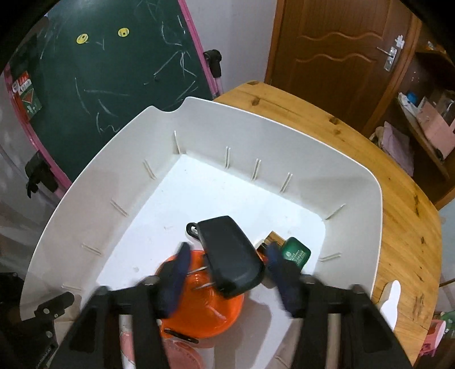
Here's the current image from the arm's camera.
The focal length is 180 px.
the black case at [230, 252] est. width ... 3.4 cm
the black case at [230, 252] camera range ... 10.9 cm
